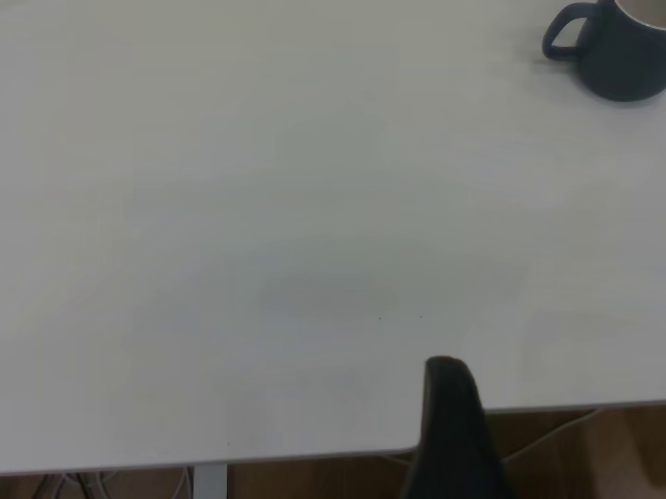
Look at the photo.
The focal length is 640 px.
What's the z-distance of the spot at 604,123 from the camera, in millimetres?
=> 556 millimetres from the camera.
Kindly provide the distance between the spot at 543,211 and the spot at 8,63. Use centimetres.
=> Around 49.0 centimetres.
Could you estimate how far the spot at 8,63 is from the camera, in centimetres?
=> 58.4 centimetres, roughly.
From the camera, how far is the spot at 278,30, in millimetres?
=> Its depth is about 603 millimetres.
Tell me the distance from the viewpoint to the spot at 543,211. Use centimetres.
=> Around 51.9 centimetres.
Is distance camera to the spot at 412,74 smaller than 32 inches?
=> yep
